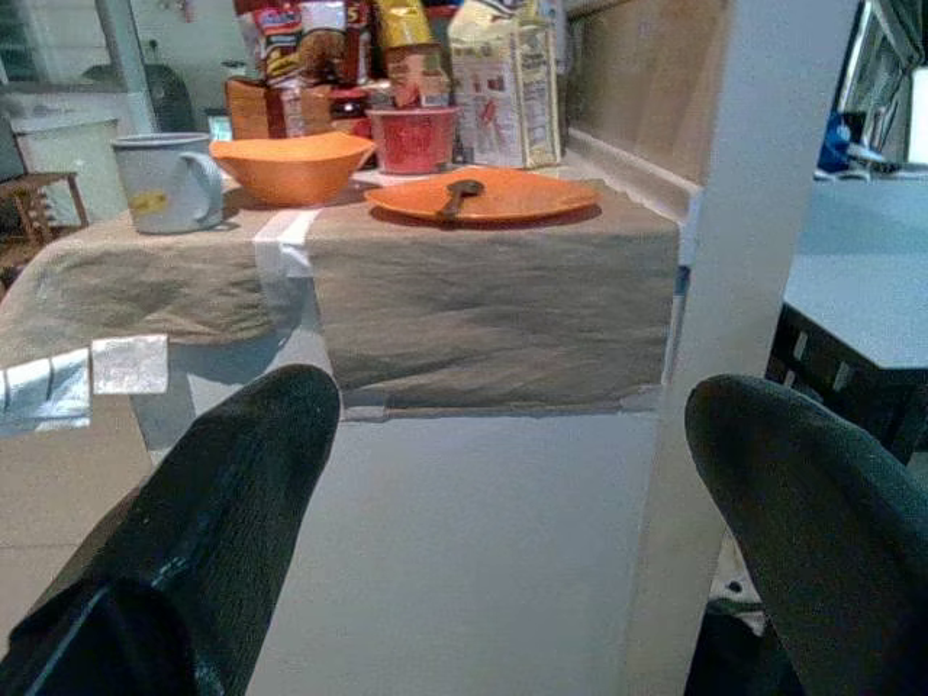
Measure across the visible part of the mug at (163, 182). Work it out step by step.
Physical size: about 8.2 cm
Endpoints: (125, 188), (220, 175)
Apparent size = sqrt((220 - 125)^2 + (188 - 175)^2) = 96 px
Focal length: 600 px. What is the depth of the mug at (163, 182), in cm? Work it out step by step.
Distance from the camera = focal length * physical size / apparent size = 600 * 8.2 / 96 = 51.2 cm
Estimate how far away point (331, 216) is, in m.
0.578
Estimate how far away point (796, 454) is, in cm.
7.4
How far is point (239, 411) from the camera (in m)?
0.079
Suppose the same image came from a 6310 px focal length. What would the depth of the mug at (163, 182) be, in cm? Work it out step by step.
Distance from the camera = focal length * physical size / apparent size = 6310 * 8.2 / 96 = 539.0 cm
